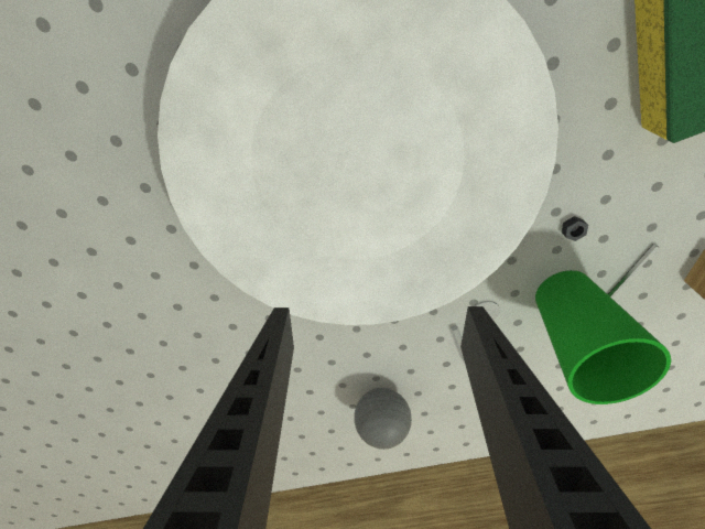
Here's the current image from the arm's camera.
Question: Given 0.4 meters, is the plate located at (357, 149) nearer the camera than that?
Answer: yes

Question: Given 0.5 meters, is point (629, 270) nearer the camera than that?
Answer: yes

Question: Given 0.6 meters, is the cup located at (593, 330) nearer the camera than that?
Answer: yes

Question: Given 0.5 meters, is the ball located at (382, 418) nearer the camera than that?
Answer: yes

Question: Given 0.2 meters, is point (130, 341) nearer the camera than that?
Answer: no

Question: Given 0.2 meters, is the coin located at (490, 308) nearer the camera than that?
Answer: no

